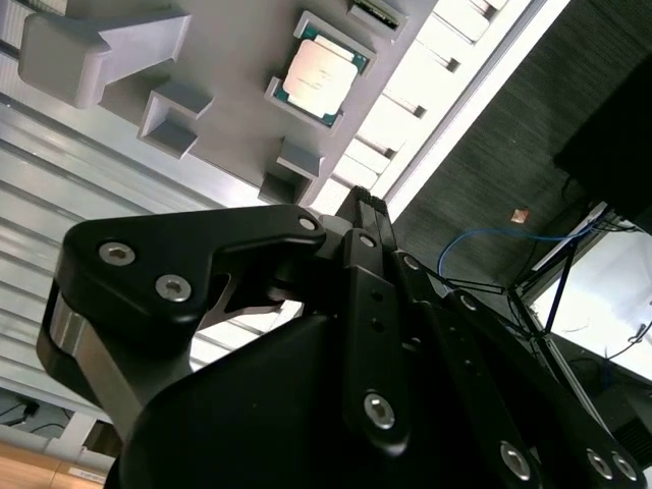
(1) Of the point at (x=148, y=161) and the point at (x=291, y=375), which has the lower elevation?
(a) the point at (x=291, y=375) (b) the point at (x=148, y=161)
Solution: (b)
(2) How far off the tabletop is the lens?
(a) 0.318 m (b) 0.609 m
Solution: (a)
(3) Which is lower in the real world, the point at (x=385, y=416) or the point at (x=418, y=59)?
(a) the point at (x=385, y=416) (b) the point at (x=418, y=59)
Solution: (b)
